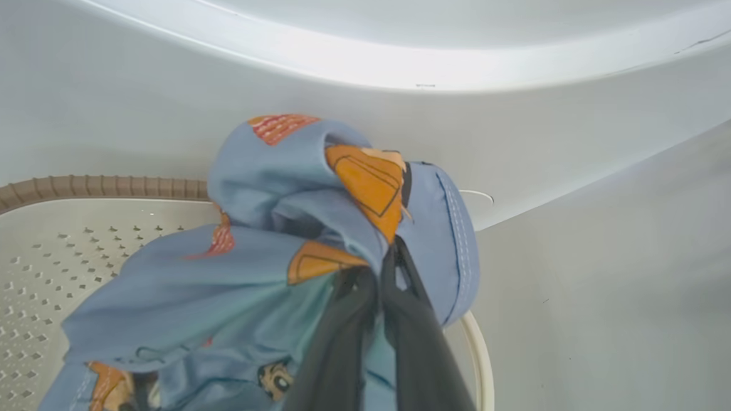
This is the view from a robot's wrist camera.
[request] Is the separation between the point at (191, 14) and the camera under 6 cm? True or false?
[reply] False
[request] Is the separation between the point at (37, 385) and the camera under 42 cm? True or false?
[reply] True
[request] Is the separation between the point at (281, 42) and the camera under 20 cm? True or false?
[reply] True
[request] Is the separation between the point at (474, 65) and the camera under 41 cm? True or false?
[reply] True
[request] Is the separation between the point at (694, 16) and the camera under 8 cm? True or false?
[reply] False
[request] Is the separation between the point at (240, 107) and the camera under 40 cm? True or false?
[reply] True
